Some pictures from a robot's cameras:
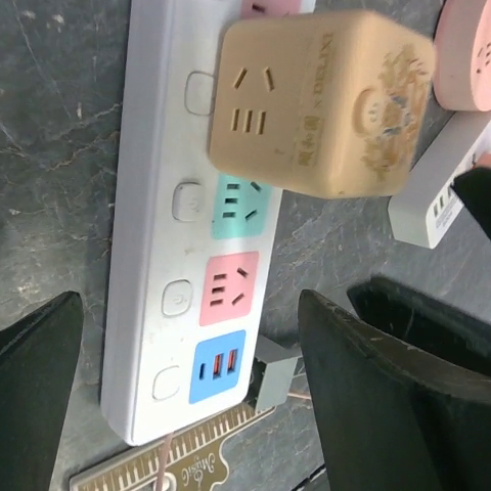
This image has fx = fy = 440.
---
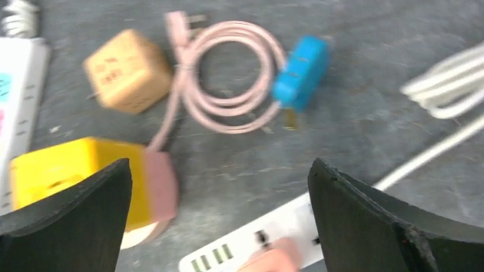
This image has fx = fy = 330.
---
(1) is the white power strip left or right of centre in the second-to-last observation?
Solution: right
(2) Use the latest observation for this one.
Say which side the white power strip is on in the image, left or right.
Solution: left
